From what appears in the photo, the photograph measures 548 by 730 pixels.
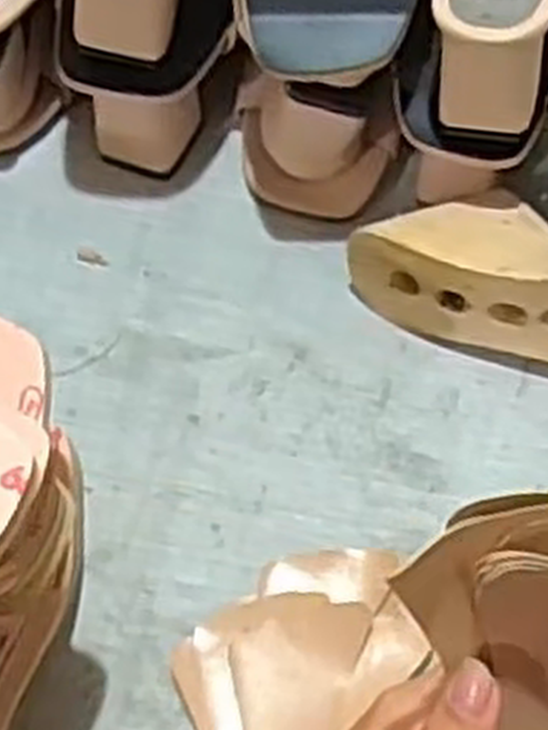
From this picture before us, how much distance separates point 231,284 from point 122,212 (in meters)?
0.077

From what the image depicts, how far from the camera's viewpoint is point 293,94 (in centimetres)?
64.0

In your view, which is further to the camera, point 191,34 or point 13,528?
point 191,34

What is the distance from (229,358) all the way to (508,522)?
38.2 centimetres

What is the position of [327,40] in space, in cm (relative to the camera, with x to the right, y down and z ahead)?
(2.6, -14.9, 59.4)

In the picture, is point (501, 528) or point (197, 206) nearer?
point (501, 528)

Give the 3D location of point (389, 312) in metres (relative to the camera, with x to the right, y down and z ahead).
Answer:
(0.061, -0.027, 0.654)

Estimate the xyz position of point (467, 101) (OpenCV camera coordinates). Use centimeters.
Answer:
(9.4, -12.6, 60.5)

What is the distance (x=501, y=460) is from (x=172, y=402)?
0.172m

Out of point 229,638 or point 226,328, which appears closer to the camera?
point 229,638

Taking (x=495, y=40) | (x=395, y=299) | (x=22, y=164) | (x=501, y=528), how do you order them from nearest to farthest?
(x=501, y=528)
(x=495, y=40)
(x=395, y=299)
(x=22, y=164)

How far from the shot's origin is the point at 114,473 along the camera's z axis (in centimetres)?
62.2

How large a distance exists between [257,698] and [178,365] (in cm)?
19.7

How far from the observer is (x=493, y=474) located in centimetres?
61.6

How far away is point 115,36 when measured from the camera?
63.2cm

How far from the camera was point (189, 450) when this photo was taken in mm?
627

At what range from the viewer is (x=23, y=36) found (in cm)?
70.7

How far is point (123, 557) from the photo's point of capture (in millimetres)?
600

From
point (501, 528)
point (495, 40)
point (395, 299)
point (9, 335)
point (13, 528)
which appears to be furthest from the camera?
point (395, 299)

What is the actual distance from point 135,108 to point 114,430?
184 mm

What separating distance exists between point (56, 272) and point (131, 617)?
205 mm

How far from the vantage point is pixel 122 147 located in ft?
2.332

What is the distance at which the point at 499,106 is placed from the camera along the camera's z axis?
23.79 inches
